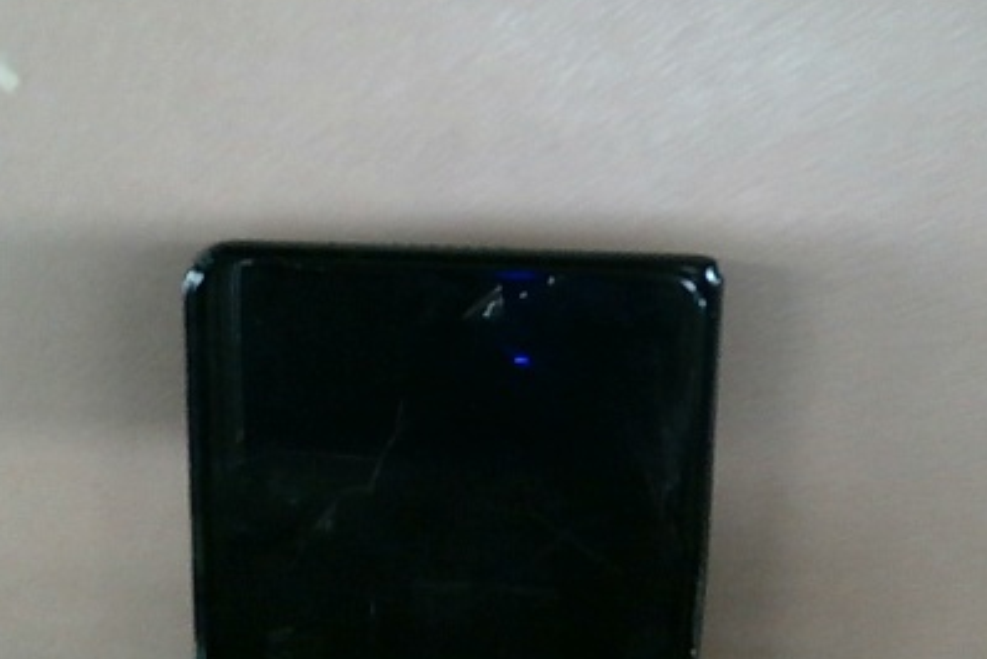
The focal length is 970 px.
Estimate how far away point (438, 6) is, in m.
0.127
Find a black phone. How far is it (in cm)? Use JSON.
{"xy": [453, 446], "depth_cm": 12.5}
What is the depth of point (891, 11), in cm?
12.5
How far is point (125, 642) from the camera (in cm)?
14.7
